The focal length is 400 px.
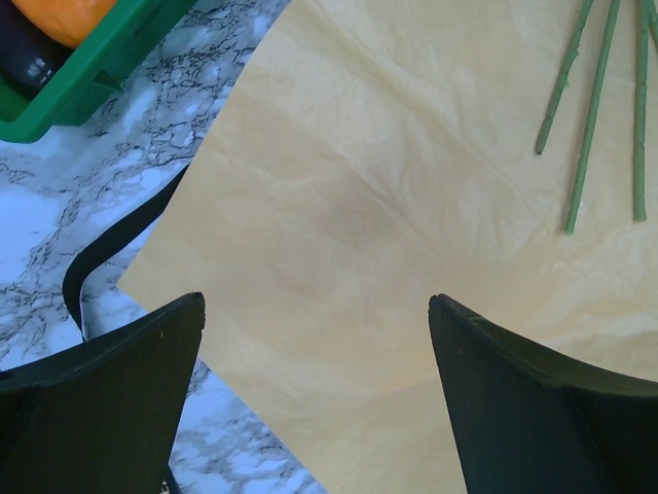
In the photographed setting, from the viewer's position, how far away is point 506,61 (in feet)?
0.860

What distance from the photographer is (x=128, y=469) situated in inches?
3.72

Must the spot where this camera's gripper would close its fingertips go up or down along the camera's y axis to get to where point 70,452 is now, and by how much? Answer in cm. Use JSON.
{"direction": "down", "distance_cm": 1.9}

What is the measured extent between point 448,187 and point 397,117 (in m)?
0.060

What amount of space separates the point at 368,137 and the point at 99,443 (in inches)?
9.52

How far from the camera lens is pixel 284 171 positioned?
0.949 ft

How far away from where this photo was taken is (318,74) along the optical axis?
0.274 m

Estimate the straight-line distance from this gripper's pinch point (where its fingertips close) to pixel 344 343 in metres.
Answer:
0.171

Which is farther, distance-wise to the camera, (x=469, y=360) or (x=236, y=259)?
(x=236, y=259)

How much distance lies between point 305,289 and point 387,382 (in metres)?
0.097

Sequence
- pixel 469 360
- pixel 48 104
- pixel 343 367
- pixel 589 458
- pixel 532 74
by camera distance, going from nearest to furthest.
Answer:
pixel 589 458
pixel 469 360
pixel 48 104
pixel 532 74
pixel 343 367

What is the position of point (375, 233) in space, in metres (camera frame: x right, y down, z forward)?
(0.032, -0.014, 0.293)

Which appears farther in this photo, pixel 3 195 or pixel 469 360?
pixel 3 195

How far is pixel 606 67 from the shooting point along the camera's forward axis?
25.7 cm

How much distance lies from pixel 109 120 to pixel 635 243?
0.386 m

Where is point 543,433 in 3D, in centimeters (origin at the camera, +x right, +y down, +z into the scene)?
(3.8, 3.2, 7.1)

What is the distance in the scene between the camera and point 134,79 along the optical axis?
0.285 meters

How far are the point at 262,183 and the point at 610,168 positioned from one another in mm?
240

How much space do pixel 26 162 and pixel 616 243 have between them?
0.438 m

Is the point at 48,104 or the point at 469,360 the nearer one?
the point at 469,360

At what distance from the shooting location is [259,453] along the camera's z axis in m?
0.338

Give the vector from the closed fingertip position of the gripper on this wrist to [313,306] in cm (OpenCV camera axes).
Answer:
(-0.8, 2.3, 15.9)

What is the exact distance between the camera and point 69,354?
8.9 centimetres

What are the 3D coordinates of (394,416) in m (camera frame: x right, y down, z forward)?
(0.050, 0.131, 0.320)

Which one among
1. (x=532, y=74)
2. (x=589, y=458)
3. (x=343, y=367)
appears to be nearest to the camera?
(x=589, y=458)

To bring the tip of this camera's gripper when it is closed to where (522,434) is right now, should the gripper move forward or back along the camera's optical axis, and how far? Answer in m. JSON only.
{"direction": "back", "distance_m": 0.071}

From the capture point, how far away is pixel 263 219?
0.976 ft
